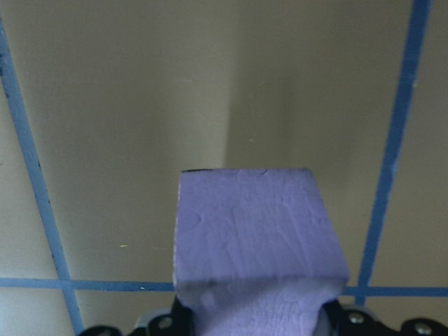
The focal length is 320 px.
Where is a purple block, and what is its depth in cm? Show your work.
Position in the image: (260, 262)
Edges: (175, 252), (342, 252)
Apparent span = 342 - 175 = 167 px
Actual span ≈ 6.1 cm
Distance = focal length · actual span / apparent span = 320 · 6.1 / 167 = 11.7 cm
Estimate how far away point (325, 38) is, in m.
0.181
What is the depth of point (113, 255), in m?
0.252
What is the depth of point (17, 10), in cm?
18.0
